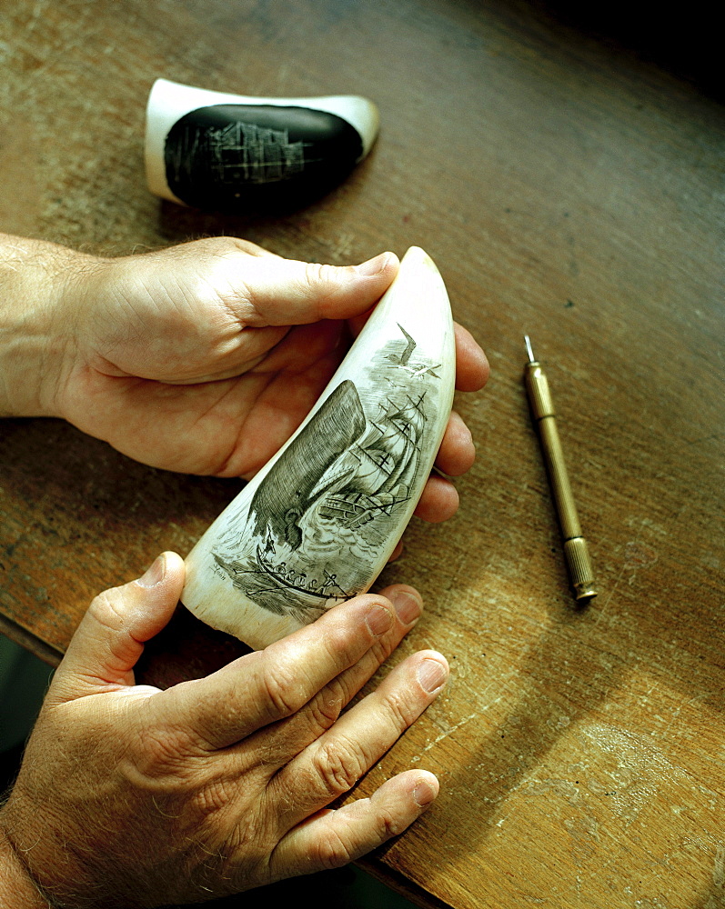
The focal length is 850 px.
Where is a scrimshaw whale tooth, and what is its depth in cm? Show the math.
Pixel: (337, 475)
Endpoints: (236, 636), (446, 293)
Size in pixels = √((446 - 236)² + (636 - 293)²) = 402 px
True size ≈ 14.5 cm
Depth = focal length · true size / size in pixels = 850 · 14.5 / 402 = 30.7 cm
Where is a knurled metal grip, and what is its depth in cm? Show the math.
Pixel: (558, 483)
Endpoints: (531, 361), (586, 597)
Size in pixels = √((586 - 531)² + (597 - 361)²) = 242 px
True size ≈ 10.1 cm
Depth = focal length · true size / size in pixels = 850 · 10.1 / 242 = 35.5 cm
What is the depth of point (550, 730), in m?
0.34
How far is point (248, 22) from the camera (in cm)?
40.8
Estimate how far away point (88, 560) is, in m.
0.36
